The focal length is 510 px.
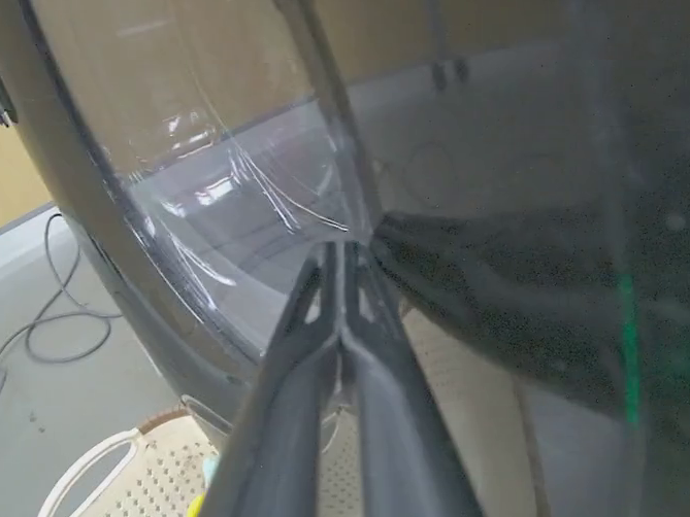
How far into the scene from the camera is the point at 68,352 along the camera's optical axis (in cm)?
82.3

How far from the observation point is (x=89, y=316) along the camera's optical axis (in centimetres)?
88.5

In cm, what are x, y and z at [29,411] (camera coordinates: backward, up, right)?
(-73.9, -22.7, -46.7)

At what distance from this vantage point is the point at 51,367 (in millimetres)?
802

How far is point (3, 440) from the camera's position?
70.3cm

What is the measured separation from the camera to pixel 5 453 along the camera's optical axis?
2.252 ft

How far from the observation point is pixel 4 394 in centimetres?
76.7

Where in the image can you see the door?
(253, 171)

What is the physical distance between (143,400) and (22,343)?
0.297m

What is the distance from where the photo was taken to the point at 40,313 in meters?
0.906

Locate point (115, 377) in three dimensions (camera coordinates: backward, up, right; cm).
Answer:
(-76.8, -18.1, -35.0)

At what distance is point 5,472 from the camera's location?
0.664 m
